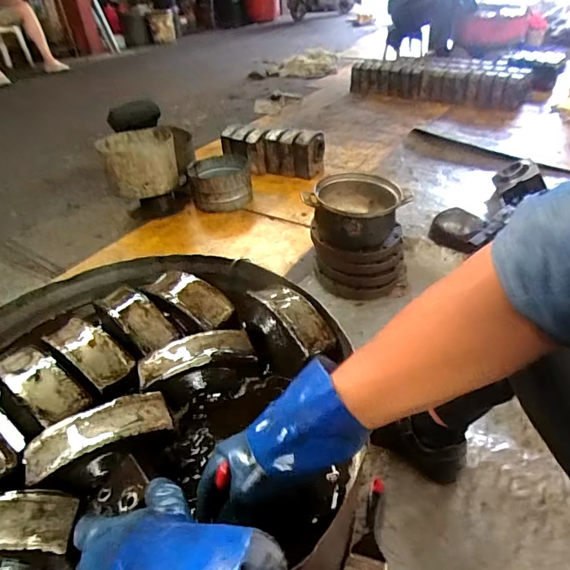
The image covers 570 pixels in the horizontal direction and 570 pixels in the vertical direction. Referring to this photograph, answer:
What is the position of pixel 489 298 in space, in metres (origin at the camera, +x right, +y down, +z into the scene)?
(0.152, 0.010, 0.312)

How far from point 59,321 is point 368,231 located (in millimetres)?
769

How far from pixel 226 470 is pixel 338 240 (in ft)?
2.75

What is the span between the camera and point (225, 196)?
1807 mm

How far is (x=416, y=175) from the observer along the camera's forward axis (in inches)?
80.62

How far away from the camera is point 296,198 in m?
1.93

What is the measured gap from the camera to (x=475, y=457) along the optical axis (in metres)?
0.84

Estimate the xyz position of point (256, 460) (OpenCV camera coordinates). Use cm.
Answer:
(-2.7, 16.8, 40.3)

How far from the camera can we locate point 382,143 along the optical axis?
2438mm

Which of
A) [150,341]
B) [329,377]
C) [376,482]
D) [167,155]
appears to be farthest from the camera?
[167,155]

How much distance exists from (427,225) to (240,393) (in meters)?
1.31

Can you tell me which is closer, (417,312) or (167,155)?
(417,312)

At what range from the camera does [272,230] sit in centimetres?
169.7

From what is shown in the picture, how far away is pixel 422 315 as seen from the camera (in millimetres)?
346

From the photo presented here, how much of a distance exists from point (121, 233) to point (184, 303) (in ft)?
4.56

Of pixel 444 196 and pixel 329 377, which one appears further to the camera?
pixel 444 196

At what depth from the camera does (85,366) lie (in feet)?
1.86

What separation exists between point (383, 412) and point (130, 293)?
0.46m

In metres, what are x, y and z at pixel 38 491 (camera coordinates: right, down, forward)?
(-0.254, 0.213, 0.433)

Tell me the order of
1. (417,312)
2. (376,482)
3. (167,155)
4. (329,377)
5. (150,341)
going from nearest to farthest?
(417,312), (329,377), (150,341), (376,482), (167,155)

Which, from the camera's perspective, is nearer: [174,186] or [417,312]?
[417,312]

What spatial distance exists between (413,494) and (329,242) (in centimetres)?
65.6

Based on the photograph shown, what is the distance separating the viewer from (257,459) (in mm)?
402
